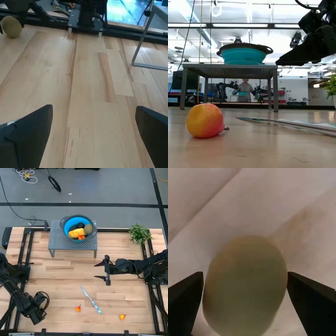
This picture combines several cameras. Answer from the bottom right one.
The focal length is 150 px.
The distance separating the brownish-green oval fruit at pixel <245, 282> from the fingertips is 2.0 cm.
